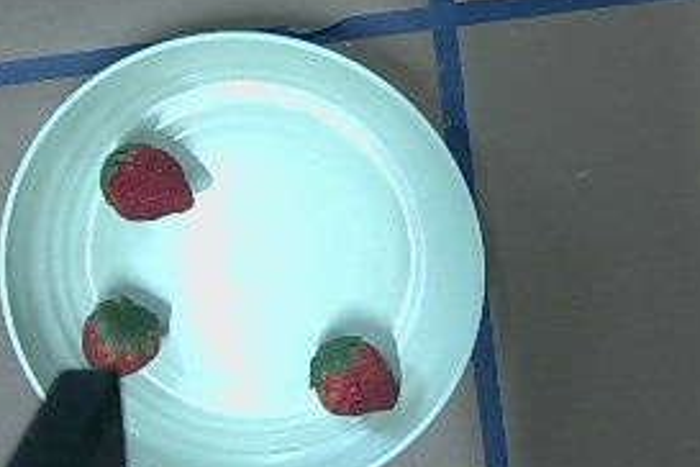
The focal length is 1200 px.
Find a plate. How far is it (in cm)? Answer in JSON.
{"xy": [291, 183], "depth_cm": 49.6}
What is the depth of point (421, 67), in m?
0.493
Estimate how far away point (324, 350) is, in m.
0.498
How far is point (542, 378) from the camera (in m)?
0.513
